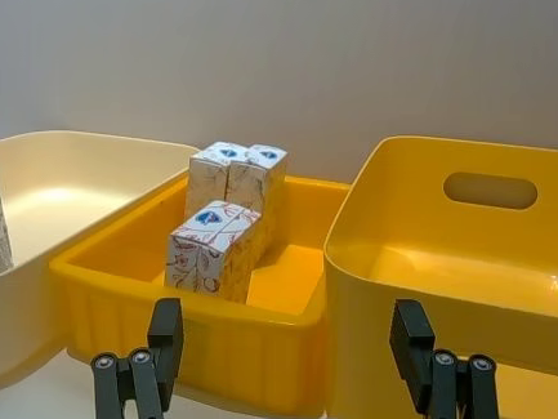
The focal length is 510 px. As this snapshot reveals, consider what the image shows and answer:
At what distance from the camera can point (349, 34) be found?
47.4cm

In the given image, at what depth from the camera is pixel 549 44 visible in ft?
1.40

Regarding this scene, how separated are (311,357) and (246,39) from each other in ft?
1.12

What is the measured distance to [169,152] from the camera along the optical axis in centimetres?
57.4

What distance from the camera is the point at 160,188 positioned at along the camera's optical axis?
0.44m

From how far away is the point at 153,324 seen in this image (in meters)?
0.16

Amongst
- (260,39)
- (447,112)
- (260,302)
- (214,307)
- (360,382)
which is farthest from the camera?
(260,39)

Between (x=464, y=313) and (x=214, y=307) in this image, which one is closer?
(x=464, y=313)

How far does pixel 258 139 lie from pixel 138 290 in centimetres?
28.2

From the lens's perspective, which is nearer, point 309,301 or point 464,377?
point 464,377

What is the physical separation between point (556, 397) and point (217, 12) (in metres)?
0.44

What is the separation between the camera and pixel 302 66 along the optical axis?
500 mm

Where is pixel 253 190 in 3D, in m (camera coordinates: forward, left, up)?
(0.432, 0.022, 0.016)

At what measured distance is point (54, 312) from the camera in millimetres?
338

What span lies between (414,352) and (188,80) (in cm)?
45.0

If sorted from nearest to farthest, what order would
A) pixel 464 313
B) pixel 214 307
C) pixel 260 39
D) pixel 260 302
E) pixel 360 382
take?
1. pixel 464 313
2. pixel 360 382
3. pixel 214 307
4. pixel 260 302
5. pixel 260 39

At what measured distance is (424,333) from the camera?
15.8 cm

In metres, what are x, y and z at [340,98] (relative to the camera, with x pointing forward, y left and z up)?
(0.498, -0.060, 0.108)

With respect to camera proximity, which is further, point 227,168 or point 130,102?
point 130,102

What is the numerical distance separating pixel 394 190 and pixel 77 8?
1.307 ft

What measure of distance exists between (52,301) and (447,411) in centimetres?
27.7

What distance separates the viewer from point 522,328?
0.20 metres

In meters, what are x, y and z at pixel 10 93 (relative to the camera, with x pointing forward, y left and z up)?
(0.626, 0.340, 0.147)
